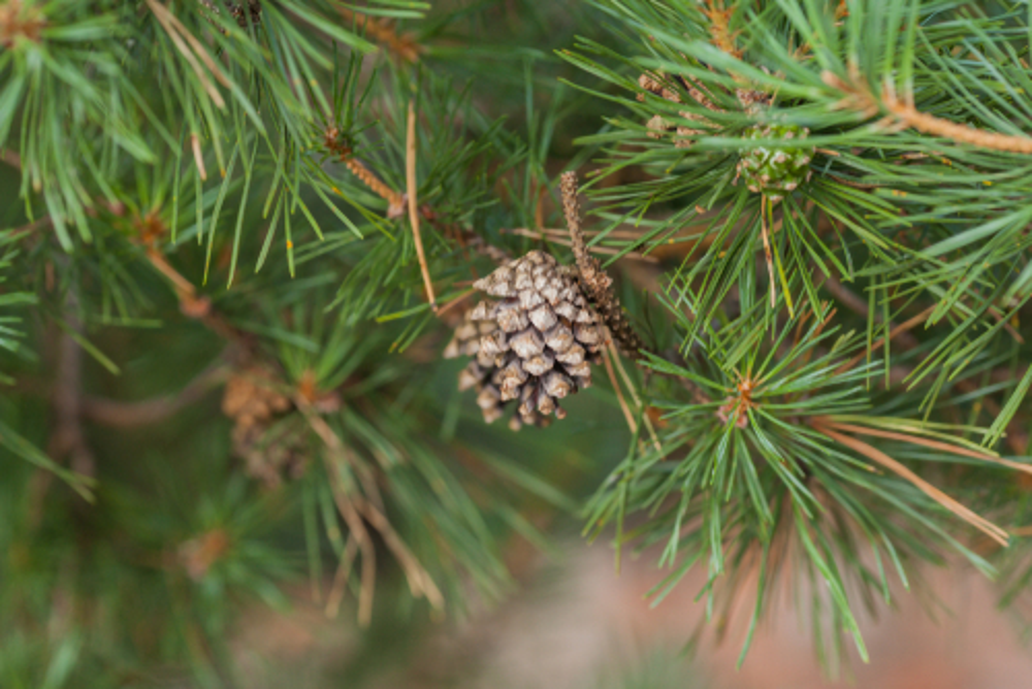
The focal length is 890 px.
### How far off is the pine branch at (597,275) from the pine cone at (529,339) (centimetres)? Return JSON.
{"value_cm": 2.4}

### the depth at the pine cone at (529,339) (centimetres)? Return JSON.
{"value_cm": 22.6}

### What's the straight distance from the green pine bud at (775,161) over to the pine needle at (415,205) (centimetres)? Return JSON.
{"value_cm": 9.7}

